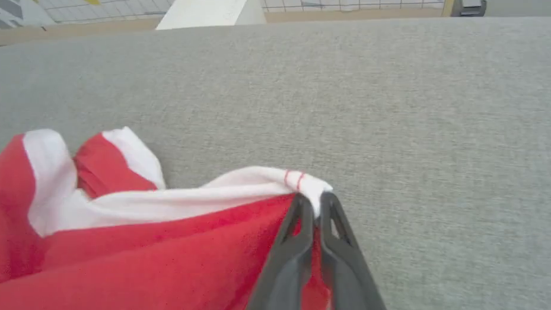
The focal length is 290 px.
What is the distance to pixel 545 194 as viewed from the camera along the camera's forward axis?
0.439 feet

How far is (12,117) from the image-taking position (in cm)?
29.6

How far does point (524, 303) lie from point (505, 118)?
0.105 metres

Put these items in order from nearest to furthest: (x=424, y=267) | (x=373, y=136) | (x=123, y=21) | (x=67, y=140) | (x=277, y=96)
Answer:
1. (x=424, y=267)
2. (x=373, y=136)
3. (x=277, y=96)
4. (x=67, y=140)
5. (x=123, y=21)

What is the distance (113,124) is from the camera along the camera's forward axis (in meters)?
0.247

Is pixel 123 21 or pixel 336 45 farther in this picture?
pixel 123 21

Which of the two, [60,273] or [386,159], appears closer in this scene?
[60,273]

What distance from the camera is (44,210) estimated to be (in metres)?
0.168

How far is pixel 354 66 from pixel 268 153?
0.314ft

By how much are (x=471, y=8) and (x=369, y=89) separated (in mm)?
629

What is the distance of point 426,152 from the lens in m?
0.163

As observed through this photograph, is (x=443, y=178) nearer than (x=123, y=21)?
Yes

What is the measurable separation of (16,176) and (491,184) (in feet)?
0.828

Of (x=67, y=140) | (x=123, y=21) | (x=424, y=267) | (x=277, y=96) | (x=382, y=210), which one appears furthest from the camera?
(x=123, y=21)

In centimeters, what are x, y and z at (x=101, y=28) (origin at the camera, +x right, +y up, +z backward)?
(-56.7, 41.6, -103.2)

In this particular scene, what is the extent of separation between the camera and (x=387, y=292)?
130 mm

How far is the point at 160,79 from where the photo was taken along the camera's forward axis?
26.8cm

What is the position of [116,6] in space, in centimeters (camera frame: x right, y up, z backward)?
(-46.9, 44.2, -93.3)

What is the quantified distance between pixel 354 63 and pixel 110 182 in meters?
0.181

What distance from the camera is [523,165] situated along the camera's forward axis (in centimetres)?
14.5

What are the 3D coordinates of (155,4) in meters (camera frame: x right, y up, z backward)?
(-0.338, 0.429, -0.888)

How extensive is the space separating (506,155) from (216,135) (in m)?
0.180

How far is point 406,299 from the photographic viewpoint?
0.126 m
